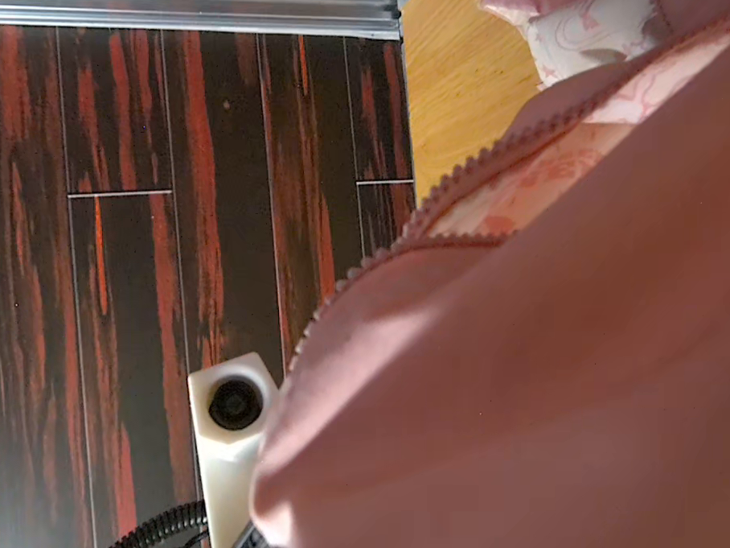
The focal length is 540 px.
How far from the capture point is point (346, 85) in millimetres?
673

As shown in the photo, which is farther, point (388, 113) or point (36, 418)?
point (388, 113)

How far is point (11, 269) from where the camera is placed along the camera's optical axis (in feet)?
1.697

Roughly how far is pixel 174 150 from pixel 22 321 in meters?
0.239

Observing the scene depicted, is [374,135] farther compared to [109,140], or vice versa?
[374,135]

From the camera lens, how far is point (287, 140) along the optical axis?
2.104ft

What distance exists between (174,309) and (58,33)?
0.310 metres

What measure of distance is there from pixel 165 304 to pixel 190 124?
0.196m

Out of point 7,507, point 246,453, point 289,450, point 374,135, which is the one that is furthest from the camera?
point 374,135

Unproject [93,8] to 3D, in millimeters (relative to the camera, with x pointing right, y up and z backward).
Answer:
(-294, 269, -540)

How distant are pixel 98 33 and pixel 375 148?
348 mm

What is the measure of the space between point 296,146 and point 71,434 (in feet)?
1.302

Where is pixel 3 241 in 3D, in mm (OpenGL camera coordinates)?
(-380, 32, -515)

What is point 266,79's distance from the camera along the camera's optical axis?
0.633 meters

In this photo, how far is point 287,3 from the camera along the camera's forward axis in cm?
61.6

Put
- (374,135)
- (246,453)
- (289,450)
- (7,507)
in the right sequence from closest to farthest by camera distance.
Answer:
1. (289,450)
2. (246,453)
3. (7,507)
4. (374,135)

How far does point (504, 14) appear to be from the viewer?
42.6 centimetres

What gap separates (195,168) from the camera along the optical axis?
59.7 cm

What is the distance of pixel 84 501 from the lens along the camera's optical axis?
541mm

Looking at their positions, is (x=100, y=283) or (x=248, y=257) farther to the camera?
(x=248, y=257)

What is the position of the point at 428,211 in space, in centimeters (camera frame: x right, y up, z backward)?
(1.3, 1.3, -12.1)

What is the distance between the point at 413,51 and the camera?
1.937 ft

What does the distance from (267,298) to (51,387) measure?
0.252m
